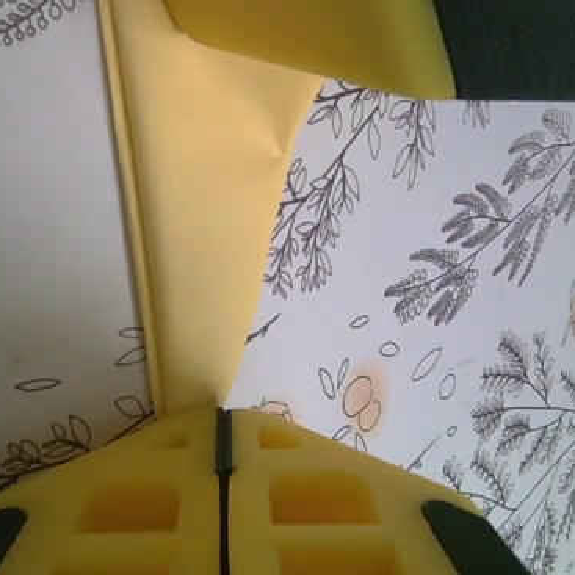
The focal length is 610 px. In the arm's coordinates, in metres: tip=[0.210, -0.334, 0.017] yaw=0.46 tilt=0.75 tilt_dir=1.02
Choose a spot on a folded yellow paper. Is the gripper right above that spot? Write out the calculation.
Folded yellow paper: at (199, 182)
Going straight down, the gripper lands at: (208, 429)
Error right in the image ~ -0.003 m
Error up in the image ~ 0.038 m
Image right, in the arm's axes = (cos(yaw), sin(yaw)) = (cos(0.46), sin(0.46)) = (0.896, 0.444)
Image up, in the arm's axes = (-sin(yaw), cos(yaw)) = (-0.444, 0.896)
Move = error right * image right + error up * image up = -0.003 * (0.896, 0.444) + 0.038 * (-0.444, 0.896) = (-0.020, 0.033) m
Goal = tip + move = (0.210, -0.334) + (-0.020, 0.033) = (0.190, -0.301) m
Length of the move = sqrt((-0.020)**2 + 0.033**2) = 0.039 m
Lined up (within 0.02 m)? 0.039 >= 0.02, so no
